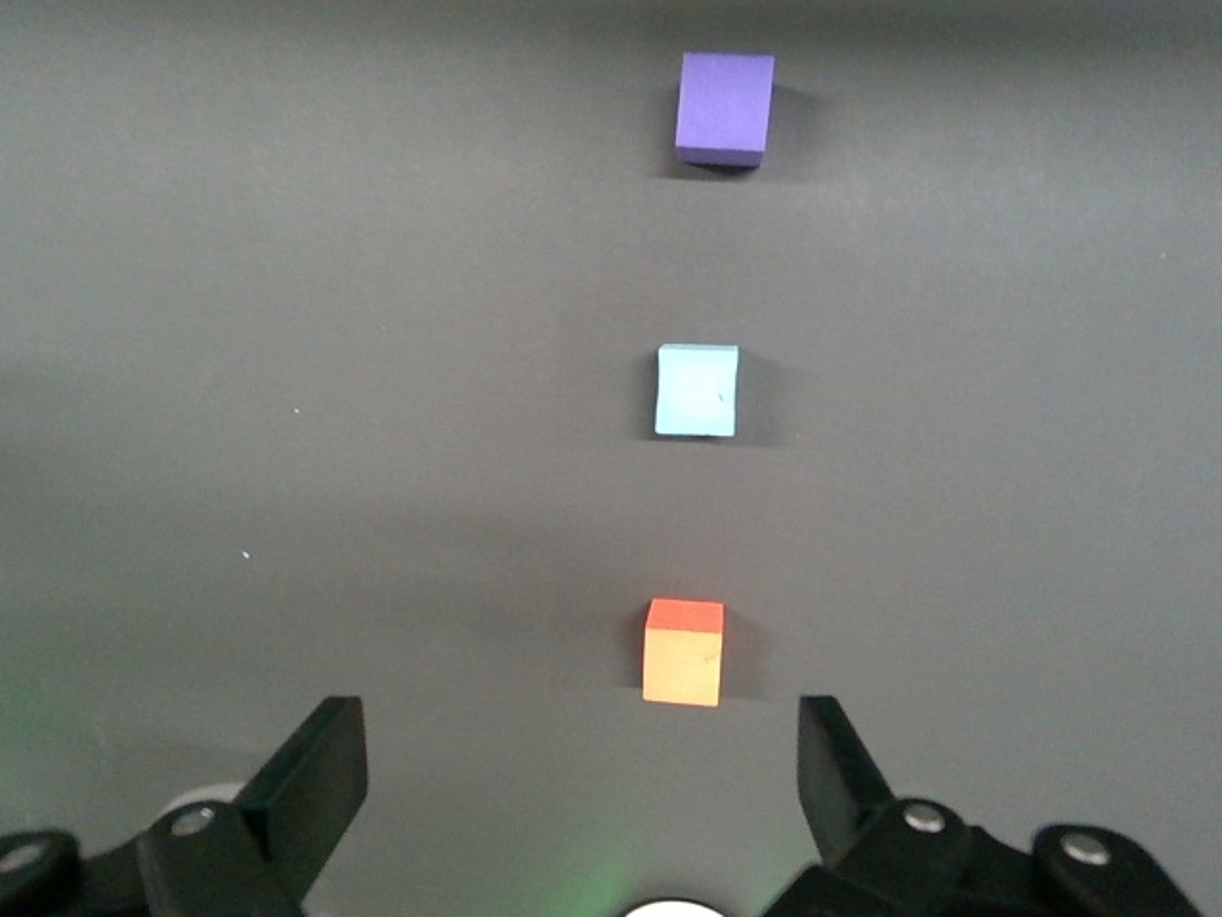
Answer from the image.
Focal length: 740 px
Would you say the orange block at (684, 629) is narrower than 0.03 meters? Answer: No
To bring the purple block at (722, 86) over to the cube at (697, 373), does the robot need to move it down or up in the image? Answer: Down
Does the cube at (697, 373) need to move down or up in the image so that it reaches the orange block at (684, 629)? Answer: Down
Is a gripper opening of 0.03 meters too small to fit around the purple block at (722, 86)? Answer: Yes
is the cube at (697, 373) less than 0.045 meters across Answer: No
